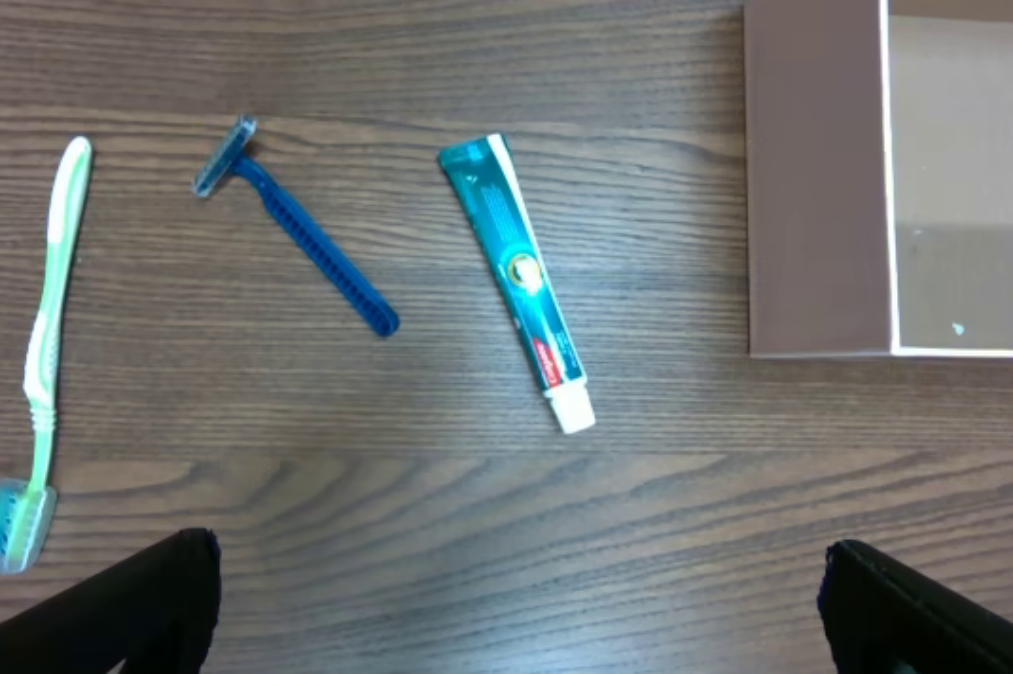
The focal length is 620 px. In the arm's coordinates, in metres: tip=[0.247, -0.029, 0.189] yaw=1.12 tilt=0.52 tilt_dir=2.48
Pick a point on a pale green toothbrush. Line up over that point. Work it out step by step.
Pale green toothbrush: pixel (19, 500)
Going straight down, the gripper lands at: (471, 436)
Error right in the image ≈ -0.193 m
Error up in the image ≈ -0.028 m
Image right, in the arm's axes = (cos(yaw), sin(yaw)) = (cos(1.12), sin(1.12)) = (0.436, 0.900)
Image up, in the arm's axes = (-sin(yaw), cos(yaw)) = (-0.900, 0.436)
Move = error right × image right + error up × image up = -0.193 × (0.436, 0.900) + (-0.028) × (-0.900, 0.436) = (-0.059, -0.186) m
New position = tip + move = (0.247, -0.029) + (-0.059, -0.186) = (0.188, -0.215) m
Length of the move = √((-0.059)² + (-0.186)²) = 0.195 m
Lined up already (within 0.02 m)? 0.195 ≥ 0.02, so no
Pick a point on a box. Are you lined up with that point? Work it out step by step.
Box: pixel (936, 106)
Going straight down, the gripper lands at: (471, 436)
Error right in the image ≈ 0.244 m
Error up in the image ≈ 0.176 m
Image right, in the arm's axes = (cos(yaw), sin(yaw)) = (cos(1.12), sin(1.12)) = (0.436, 0.900)
Image up, in the arm's axes = (-sin(yaw), cos(yaw)) = (-0.900, 0.436)
Move = error right × image right + error up × image up = 0.244 × (0.436, 0.900) + 0.176 × (-0.900, 0.436) = (-0.052, 0.296) m
New position = tip + move = (0.247, -0.029) + (-0.052, 0.296) = (0.195, 0.267) m
Length of the move = √((-0.052)² + 0.296²) = 0.301 m
Lined up (within 0.02 m)? 0.301 ≥ 0.02, so no
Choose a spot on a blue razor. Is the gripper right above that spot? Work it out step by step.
Blue razor: pixel (230, 159)
Going straight down, the gripper lands at: (471, 436)
Error right in the image ≈ -0.111 m
Error up in the image ≈ 0.123 m
Image right, in the arm's axes = (cos(yaw), sin(yaw)) = (cos(1.12), sin(1.12)) = (0.436, 0.900)
Image up, in the arm's axes = (-sin(yaw), cos(yaw)) = (-0.900, 0.436)
Move = error right × image right + error up × image up = -0.111 × (0.436, 0.900) + 0.123 × (-0.900, 0.436) = (-0.159, -0.046) m
New position = tip + move = (0.247, -0.029) + (-0.159, -0.046) = (0.088, -0.075) m
Length of the move = √((-0.159)² + (-0.046)²) = 0.166 m
Lined up (within 0.02 m)? 0.166 ≥ 0.02, so no
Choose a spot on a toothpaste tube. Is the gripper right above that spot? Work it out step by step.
Toothpaste tube: pixel (478, 163)
Going straight down, the gripper lands at: (471, 436)
Error right in the image ≈ 0.000 m
Error up in the image ≈ 0.128 m
Image right, in the arm's axes = (cos(yaw), sin(yaw)) = (cos(1.12), sin(1.12)) = (0.436, 0.900)
Image up, in the arm's axes = (-sin(yaw), cos(yaw)) = (-0.900, 0.436)
Move = error right × image right + error up × image up = 0.000 × (0.436, 0.900) + 0.128 × (-0.900, 0.436) = (-0.115, 0.056) m
New position = tip + move = (0.247, -0.029) + (-0.115, 0.056) = (0.132, 0.027) m
Length of the move = √((-0.115)² + 0.056²) = 0.128 m
Lined up (within 0.02 m)? 0.128 ≥ 0.02, so no
